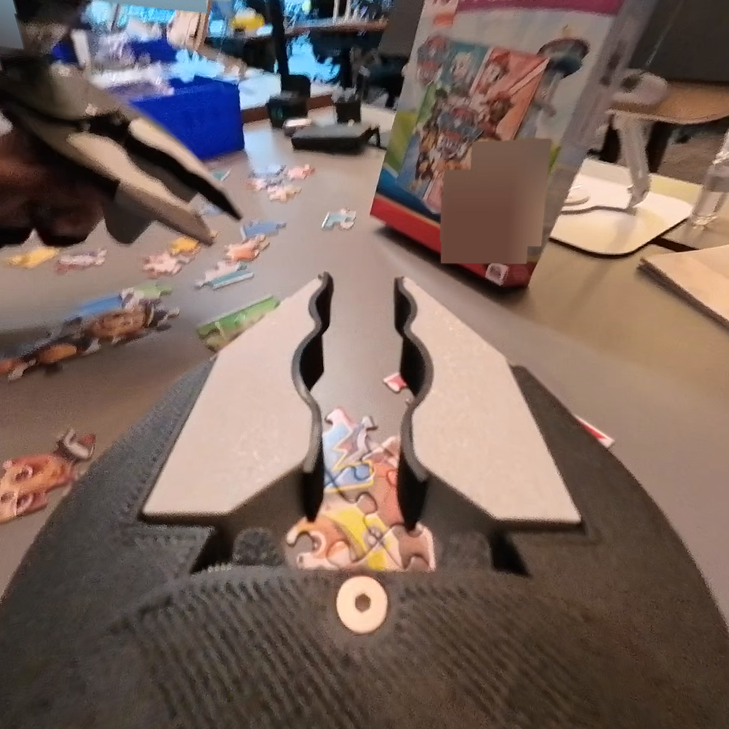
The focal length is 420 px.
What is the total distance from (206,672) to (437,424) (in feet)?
0.162

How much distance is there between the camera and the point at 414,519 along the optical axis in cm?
8.3

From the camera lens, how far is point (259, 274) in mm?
383

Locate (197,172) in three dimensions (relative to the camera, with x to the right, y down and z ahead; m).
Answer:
(-0.125, -0.146, 0.296)

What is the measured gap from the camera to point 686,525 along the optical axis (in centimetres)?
19.9

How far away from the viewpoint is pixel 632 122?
321mm

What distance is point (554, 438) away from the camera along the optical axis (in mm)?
78

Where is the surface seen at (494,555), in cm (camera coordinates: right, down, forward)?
(2.0, 2.8, 6.9)

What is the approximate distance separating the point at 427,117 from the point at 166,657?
39.9 cm

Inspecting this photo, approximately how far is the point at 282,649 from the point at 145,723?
0.014 metres

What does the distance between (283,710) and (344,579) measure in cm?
1.4

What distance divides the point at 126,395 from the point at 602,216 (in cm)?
46.1

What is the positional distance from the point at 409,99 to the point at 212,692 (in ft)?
1.400

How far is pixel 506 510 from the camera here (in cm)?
6.7

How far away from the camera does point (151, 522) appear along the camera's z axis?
6.6 cm

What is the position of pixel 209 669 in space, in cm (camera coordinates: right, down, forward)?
(-1.7, 3.2, 4.9)

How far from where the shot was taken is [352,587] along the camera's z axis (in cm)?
5.6

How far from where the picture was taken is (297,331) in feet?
0.339
